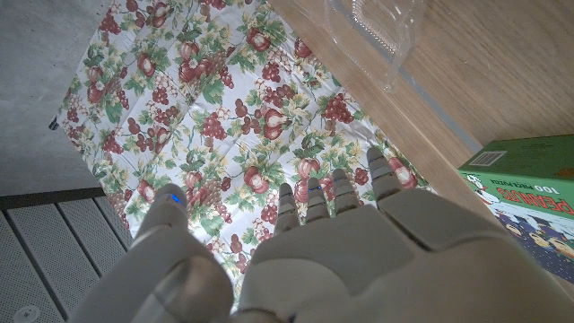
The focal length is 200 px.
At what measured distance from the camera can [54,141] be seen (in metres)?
1.04

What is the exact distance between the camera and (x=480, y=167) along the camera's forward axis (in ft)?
0.79

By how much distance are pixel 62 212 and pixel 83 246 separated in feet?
0.82

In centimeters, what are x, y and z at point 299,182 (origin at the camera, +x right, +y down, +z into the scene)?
(4.6, 4.1, 61.1)

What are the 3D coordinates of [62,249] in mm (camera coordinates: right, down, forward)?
(-1262, 428, 1137)

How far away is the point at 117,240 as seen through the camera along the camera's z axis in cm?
139.3

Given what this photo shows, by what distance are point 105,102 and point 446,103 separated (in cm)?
104.8

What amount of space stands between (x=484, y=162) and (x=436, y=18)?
163 millimetres

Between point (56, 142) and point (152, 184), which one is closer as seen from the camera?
point (152, 184)

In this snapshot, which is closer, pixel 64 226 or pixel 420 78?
pixel 420 78

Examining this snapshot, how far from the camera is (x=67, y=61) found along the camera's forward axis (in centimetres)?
81.5

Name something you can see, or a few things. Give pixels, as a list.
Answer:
- green printed box [529, 193]

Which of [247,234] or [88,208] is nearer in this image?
[247,234]

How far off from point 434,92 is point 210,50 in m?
0.70

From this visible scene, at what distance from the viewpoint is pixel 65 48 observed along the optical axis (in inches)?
30.94

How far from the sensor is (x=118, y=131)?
0.76 meters

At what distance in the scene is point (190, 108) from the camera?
683 millimetres

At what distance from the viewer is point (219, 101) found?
2.213 ft
